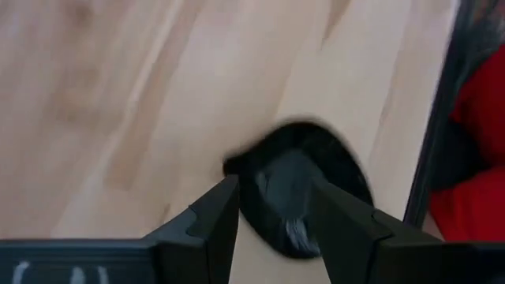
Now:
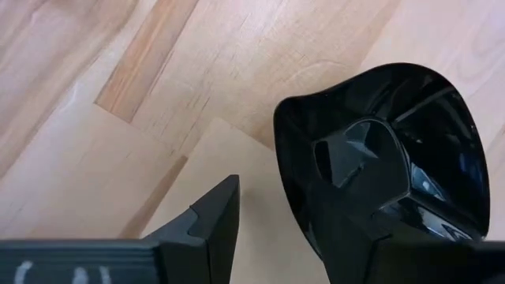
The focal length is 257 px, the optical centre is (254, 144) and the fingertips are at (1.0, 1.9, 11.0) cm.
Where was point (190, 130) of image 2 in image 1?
[169, 186]
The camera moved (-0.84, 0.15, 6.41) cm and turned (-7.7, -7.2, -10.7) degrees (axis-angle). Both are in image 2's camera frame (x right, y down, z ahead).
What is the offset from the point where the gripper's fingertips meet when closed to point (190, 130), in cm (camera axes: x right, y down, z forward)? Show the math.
Same point in image 1: (169, 186)
Lens distortion: small
Without the rotation = (169, 186) rotated by (7.7, 7.2, 10.7) degrees = (201, 138)
Parallax in x = 201 - 190 = 11 px
Pixels from centre = 201 - 254 = -53 px
Depth = (focal length · move right - pixels from centre · move ahead) / parallax = (257 · (-0.84) - (-53) · 6.41) / 11 = (-215.88 - (-339.73)) / 11 = 123.85 / 11 = 11.3 cm
Right of the camera = (x - centre x) · depth / focal length = (190 - 254) · 11.3 / 257 = -2.8 cm
Down from the camera = (y - centre y) · depth / focal length = (130 - 144) · 11.3 / 257 = -0.6 cm
Offset = (right, down, depth) - fingertips = (-2.8, -0.6, 11.3) - (1.0, 1.9, 11.0) = (-3.8, -2.5, 0.3) cm
Would the fingertips close on that exact spot? no
